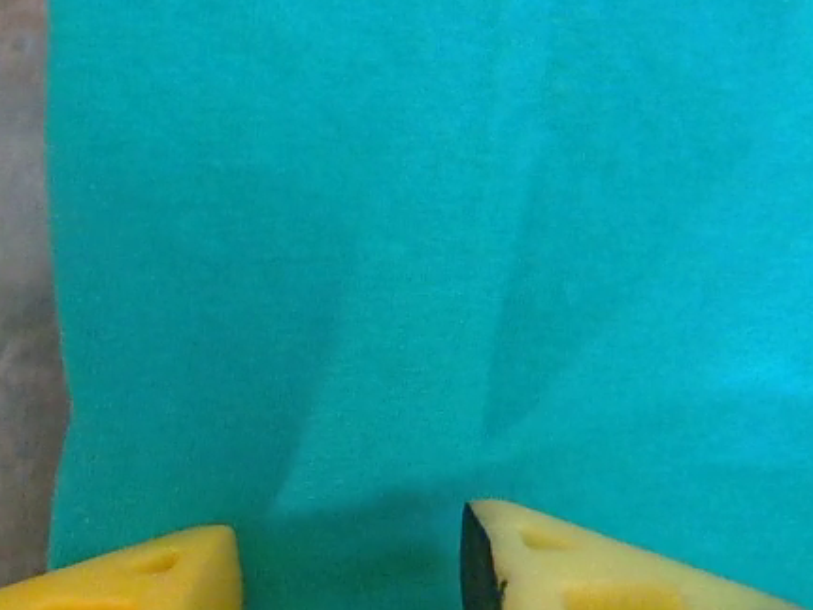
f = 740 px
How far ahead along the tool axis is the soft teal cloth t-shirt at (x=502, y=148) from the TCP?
Around 2.9 centimetres to go.

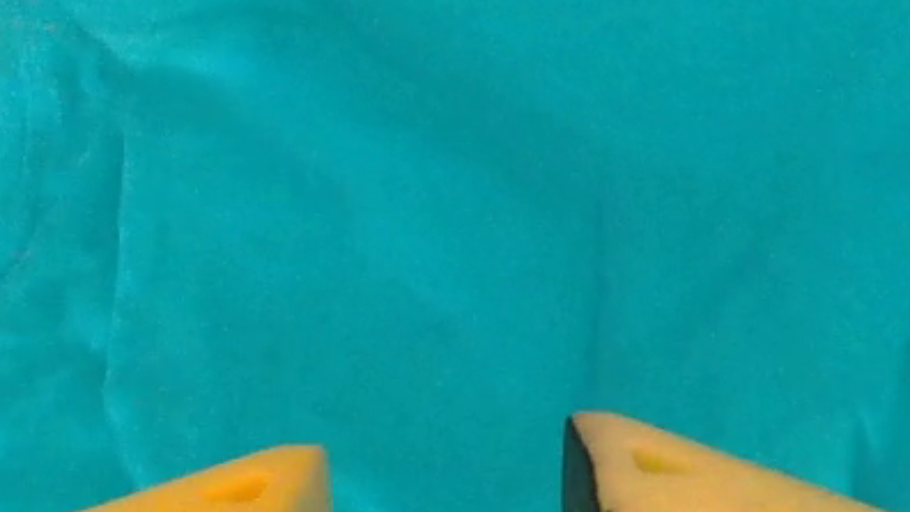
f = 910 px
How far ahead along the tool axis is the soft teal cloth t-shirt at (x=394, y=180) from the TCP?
Around 11.1 centimetres to go.

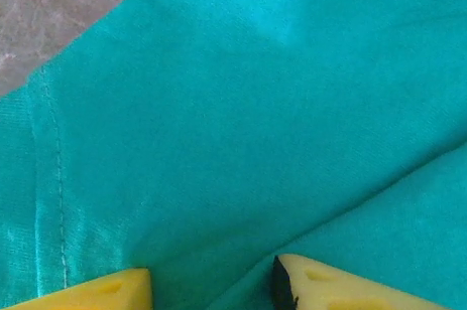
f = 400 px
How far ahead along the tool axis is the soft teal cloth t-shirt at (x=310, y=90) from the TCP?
Around 2.0 centimetres to go.

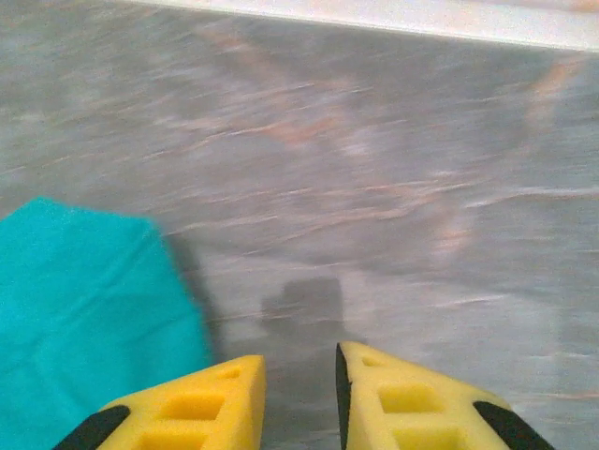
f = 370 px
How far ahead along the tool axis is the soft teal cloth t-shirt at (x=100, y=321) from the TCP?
Around 3.1 centimetres to go.

